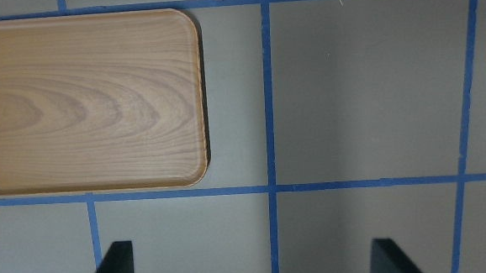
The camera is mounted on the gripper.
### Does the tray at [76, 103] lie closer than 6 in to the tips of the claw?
No

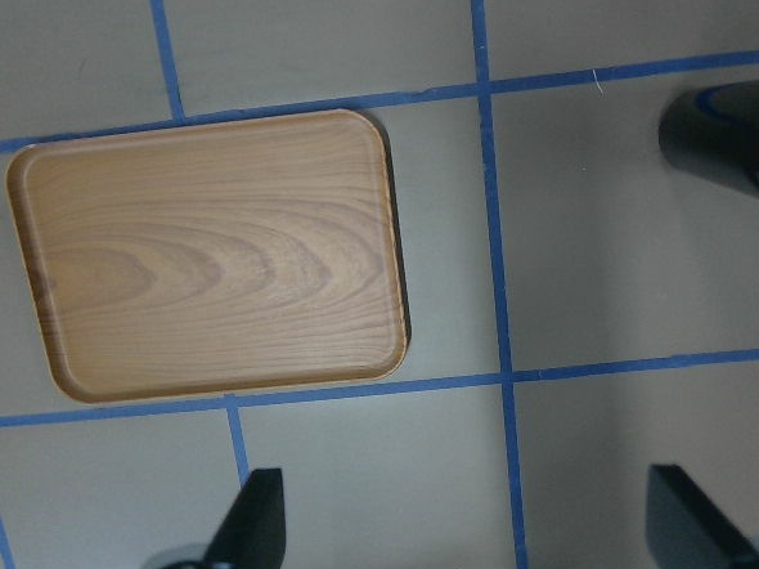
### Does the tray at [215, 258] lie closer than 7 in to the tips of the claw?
No

